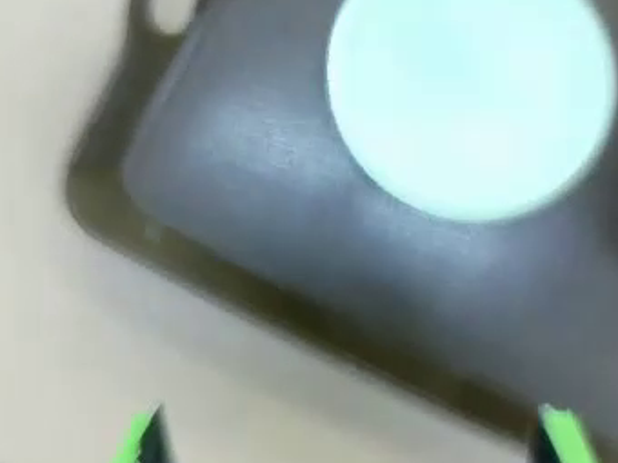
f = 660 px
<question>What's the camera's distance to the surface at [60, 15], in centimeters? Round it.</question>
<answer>Its depth is about 31 cm.</answer>
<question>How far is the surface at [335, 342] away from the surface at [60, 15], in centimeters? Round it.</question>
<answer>About 21 cm.</answer>
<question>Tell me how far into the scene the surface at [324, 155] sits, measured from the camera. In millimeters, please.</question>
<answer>It's roughly 300 mm from the lens.</answer>
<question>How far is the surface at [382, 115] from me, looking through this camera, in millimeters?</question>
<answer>It's roughly 254 mm from the lens.</answer>
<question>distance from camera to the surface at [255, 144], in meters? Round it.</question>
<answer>It's roughly 0.30 m from the lens.</answer>
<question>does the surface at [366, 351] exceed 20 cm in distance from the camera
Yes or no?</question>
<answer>Yes.</answer>
